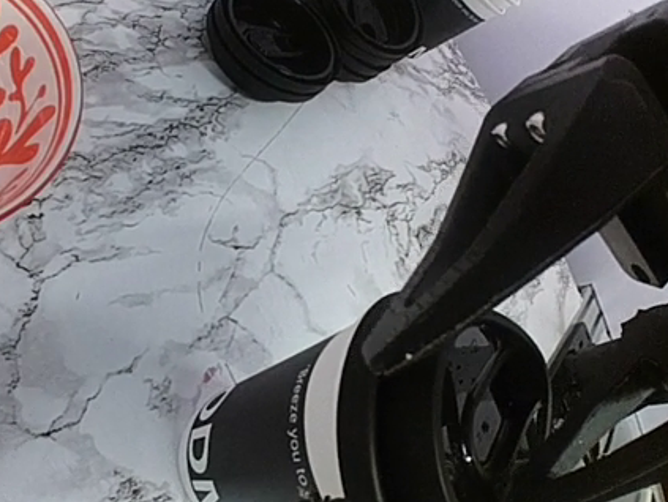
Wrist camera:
> Point <3, 153> or point <637, 457>: which one is nearer the camera?
Point <637, 457>.
> Point <52, 68> or point <604, 172>: which one is nearer the camera?
Point <604, 172>.
> Point <378, 330> or point <376, 146>: which one is nearer the camera?
Point <378, 330>.
> From the camera, how far is point <198, 193>?
258 millimeters.
> How distant is point <198, 193> from point <637, 457>?
219 millimeters.
> how far away is point <604, 172> from point <376, 146>
315 millimeters.
